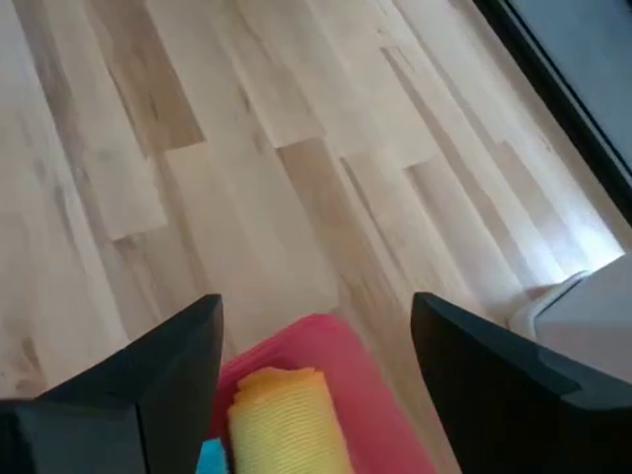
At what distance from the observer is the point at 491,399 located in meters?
0.075

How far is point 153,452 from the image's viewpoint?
61 millimetres

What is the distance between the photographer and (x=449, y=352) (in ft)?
0.288

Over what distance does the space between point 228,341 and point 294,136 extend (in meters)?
0.157

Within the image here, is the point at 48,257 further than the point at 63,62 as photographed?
No

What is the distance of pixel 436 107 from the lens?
1.239 ft

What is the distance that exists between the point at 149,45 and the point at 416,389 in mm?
303

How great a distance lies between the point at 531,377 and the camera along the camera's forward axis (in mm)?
67

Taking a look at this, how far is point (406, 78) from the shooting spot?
380mm

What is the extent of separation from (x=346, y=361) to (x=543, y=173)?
0.834 ft

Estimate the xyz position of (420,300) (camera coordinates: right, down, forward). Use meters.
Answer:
(0.025, 0.015, 0.104)

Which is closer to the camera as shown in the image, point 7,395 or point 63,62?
point 7,395

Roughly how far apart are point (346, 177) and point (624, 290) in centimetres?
19.0

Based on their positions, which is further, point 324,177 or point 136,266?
point 324,177

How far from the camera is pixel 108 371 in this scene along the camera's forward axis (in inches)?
2.51

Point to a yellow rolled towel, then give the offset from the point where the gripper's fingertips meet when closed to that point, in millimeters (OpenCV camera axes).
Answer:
(287, 420), offset (-14, 64, 84)

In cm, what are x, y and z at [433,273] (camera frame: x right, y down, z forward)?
(8.2, 2.6, 31.1)

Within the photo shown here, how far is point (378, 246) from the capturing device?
0.998ft
